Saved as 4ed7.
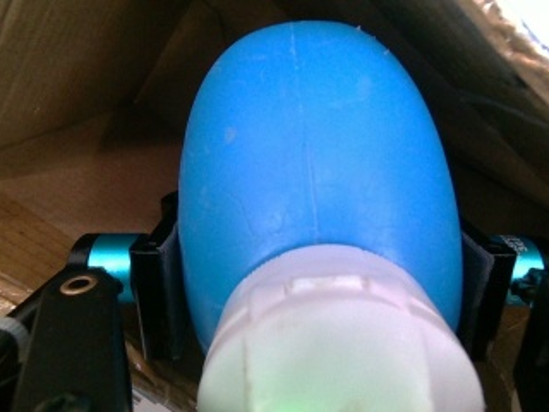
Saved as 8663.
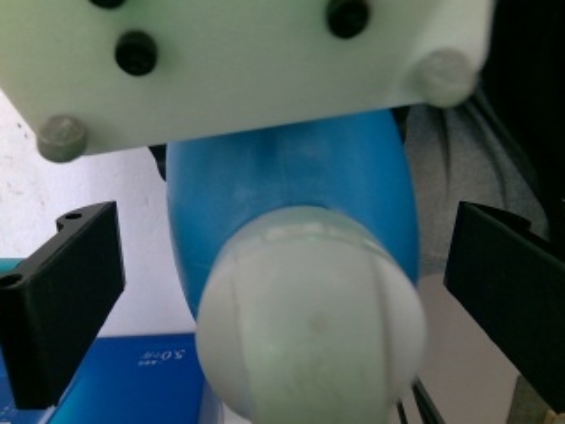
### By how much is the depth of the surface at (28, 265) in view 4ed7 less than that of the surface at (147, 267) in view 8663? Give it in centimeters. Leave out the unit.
21.6

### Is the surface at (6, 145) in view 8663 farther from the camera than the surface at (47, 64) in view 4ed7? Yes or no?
yes

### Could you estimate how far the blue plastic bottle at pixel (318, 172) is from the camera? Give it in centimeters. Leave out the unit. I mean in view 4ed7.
7.6

